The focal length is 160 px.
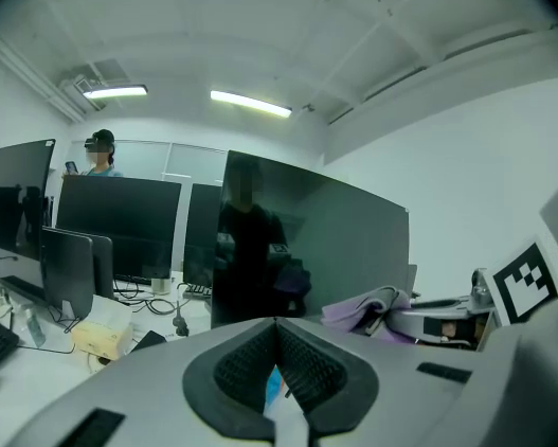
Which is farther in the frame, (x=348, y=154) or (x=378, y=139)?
(x=348, y=154)

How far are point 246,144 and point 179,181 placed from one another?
4.678 ft

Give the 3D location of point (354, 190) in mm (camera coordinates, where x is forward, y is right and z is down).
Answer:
(405, 199, -91)

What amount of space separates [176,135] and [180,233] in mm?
1879

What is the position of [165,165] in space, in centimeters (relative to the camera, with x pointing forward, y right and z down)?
(252.0, -204.9, -109.7)

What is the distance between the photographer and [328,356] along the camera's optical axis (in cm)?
5.7

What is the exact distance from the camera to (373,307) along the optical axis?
0.162 meters

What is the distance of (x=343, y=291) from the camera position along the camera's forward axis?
1.162ft

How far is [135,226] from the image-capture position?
1.672ft

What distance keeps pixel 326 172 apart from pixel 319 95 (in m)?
1.579

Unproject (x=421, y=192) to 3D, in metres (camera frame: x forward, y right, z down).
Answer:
(1.426, 1.557, -0.377)

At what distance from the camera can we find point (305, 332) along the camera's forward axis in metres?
0.078

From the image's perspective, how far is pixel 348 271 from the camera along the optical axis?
1.203ft

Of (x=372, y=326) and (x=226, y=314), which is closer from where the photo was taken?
(x=372, y=326)

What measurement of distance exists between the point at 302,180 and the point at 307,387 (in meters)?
0.337

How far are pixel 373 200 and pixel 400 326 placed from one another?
0.372 meters

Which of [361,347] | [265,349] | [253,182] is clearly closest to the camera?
[361,347]

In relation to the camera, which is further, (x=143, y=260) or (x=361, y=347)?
(x=143, y=260)

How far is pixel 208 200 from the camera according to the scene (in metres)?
0.583

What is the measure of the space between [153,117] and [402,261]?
13.403 ft

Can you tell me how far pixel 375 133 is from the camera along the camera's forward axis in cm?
220.1

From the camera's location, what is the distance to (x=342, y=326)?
0.166 m

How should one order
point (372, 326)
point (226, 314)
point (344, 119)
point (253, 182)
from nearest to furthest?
point (372, 326)
point (226, 314)
point (253, 182)
point (344, 119)
